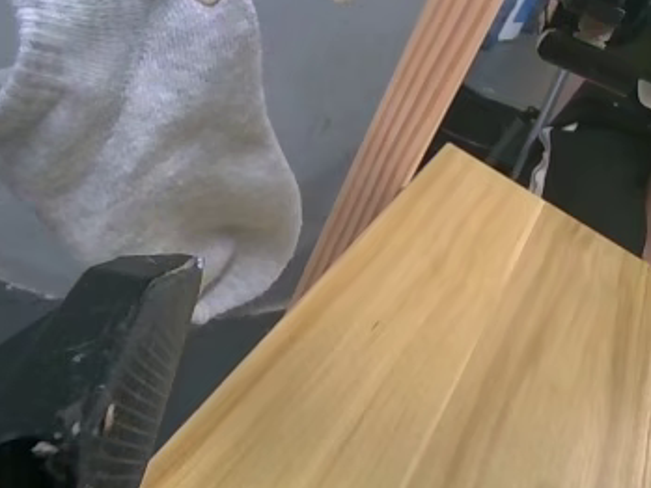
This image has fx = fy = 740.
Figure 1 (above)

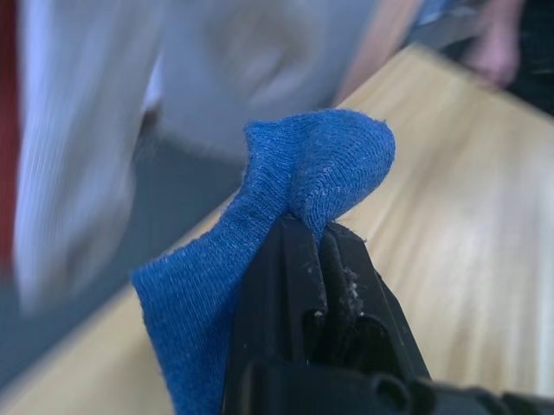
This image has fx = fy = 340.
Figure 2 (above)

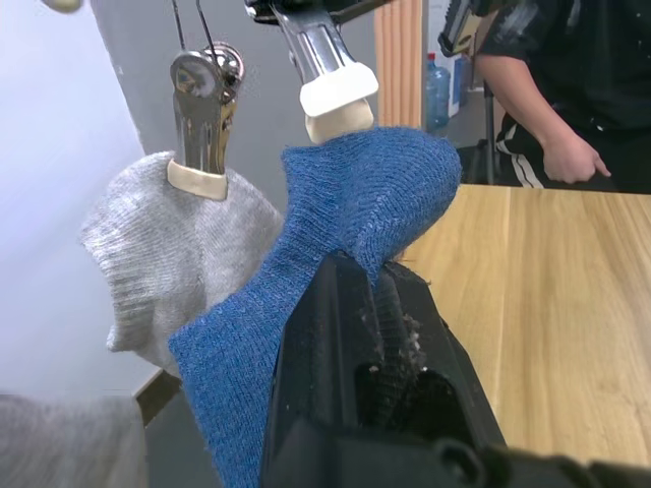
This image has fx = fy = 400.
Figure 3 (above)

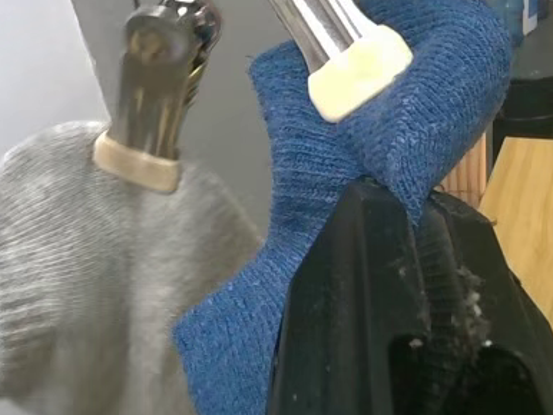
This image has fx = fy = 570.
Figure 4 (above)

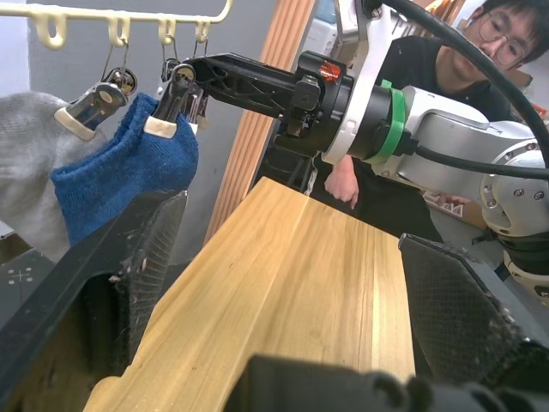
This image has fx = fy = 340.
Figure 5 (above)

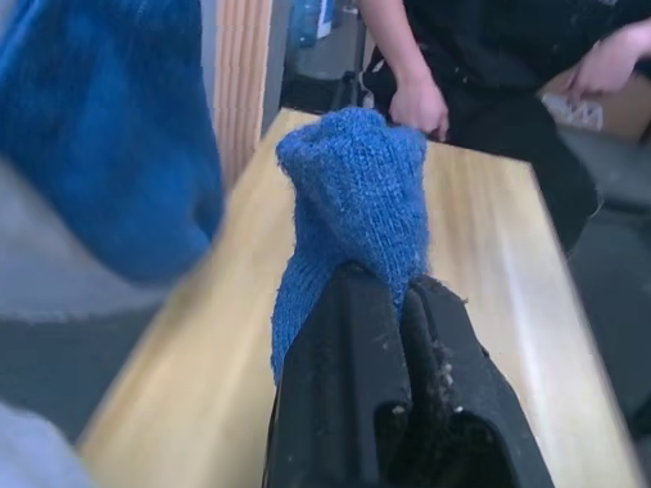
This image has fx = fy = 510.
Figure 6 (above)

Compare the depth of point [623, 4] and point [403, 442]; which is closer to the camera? Point [403, 442].
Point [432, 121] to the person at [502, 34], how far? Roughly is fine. 25 cm.
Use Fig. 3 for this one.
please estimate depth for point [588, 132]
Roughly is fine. 85 cm.
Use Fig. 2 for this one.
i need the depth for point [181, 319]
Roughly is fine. 8 cm.
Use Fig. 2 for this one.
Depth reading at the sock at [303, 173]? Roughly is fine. 10 cm.
